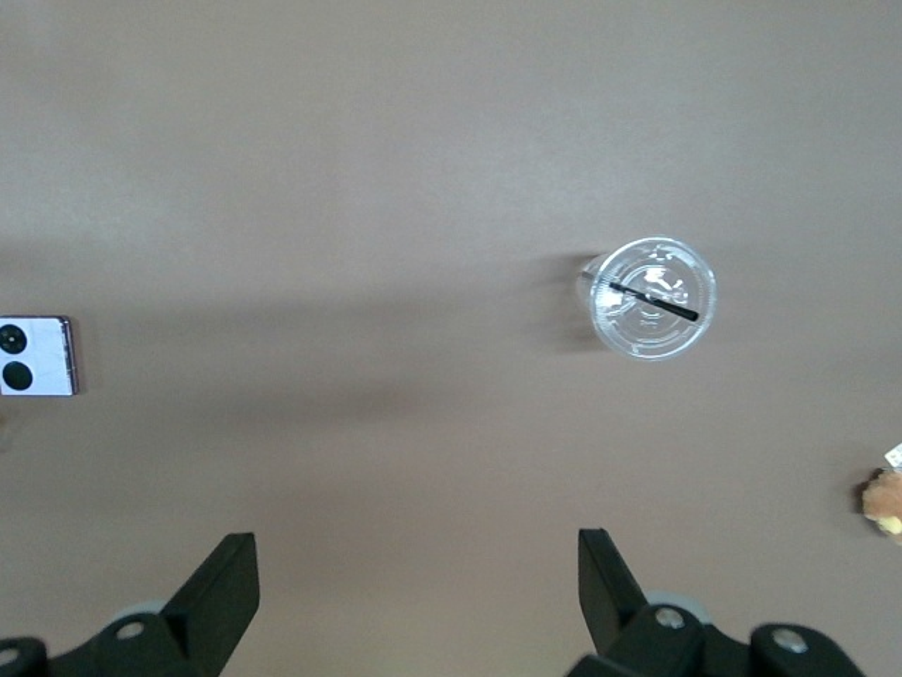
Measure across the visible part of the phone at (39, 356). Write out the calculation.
Actual size ~ 8.5 cm
Edge pixels: (39, 316), (39, 395)
Apparent size = 395 - 316 = 79 px
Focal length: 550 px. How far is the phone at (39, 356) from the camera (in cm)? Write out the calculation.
Depth = focal length * actual size / apparent size = 550 * 8.5 / 79 = 59.2 cm
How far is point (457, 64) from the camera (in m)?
0.53
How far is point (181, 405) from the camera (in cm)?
59.3
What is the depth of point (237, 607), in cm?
13.5
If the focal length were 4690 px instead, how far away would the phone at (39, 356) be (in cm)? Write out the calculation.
Depth = focal length * actual size / apparent size = 4690 * 8.5 / 79 = 504.6 cm
